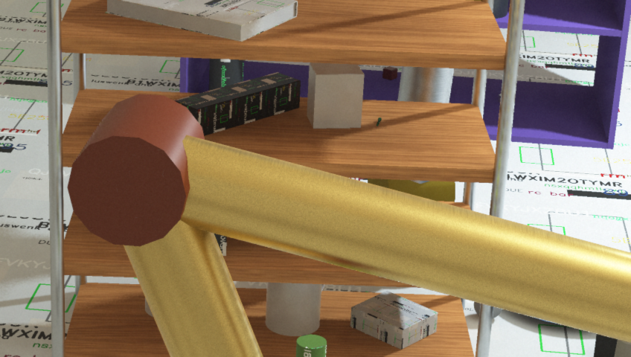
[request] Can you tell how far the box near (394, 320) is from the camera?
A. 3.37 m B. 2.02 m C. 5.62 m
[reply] B
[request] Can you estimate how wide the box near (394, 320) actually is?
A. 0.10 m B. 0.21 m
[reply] A
